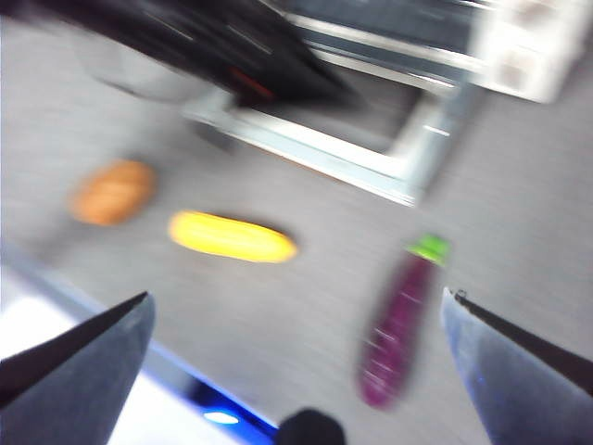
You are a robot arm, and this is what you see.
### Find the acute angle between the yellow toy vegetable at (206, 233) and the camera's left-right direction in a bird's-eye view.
19°

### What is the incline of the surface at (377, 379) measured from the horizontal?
8°

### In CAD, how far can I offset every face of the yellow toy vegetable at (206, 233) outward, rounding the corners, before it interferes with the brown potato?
3.6 cm

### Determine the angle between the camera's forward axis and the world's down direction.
24°

